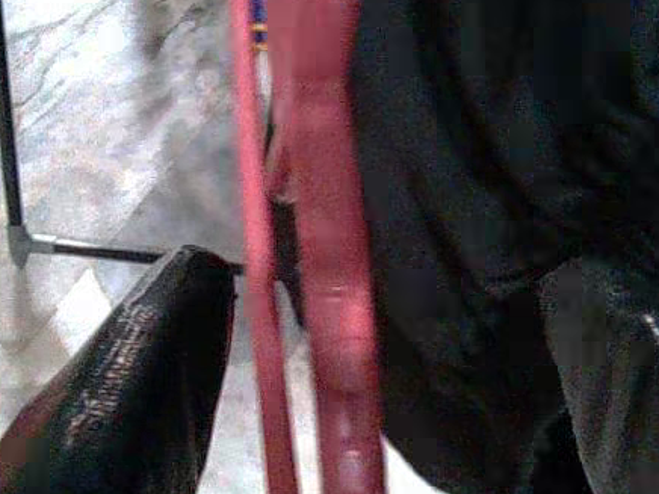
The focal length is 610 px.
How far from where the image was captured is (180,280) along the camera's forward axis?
8.4 cm

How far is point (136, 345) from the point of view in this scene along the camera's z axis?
0.068m

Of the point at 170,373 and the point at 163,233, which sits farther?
the point at 163,233

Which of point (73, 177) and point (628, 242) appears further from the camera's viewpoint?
point (73, 177)

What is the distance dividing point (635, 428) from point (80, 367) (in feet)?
0.208

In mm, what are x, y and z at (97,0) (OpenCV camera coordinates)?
(-383, -408, 1006)

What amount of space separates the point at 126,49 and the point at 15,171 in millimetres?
329

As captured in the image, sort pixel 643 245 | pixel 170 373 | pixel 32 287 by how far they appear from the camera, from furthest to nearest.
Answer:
pixel 32 287
pixel 643 245
pixel 170 373

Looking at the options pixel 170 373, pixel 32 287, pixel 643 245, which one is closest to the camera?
pixel 170 373

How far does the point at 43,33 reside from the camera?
952 millimetres

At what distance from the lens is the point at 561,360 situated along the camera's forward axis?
0.092m

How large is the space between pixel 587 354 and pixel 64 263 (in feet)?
2.631

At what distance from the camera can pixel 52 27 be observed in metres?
0.960

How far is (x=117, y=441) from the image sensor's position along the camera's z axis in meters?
0.058

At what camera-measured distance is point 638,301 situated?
0.074 meters

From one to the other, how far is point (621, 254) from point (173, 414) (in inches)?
2.99

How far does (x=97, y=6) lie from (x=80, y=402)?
108.5 cm

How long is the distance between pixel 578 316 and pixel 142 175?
33.79 inches

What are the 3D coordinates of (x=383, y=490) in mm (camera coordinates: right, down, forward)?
(8, 36, 90)

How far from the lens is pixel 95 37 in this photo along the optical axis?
3.192ft

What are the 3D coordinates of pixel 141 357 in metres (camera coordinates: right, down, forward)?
(-0.020, 0.012, 0.067)

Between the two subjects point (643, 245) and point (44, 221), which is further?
point (44, 221)

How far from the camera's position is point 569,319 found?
89 millimetres
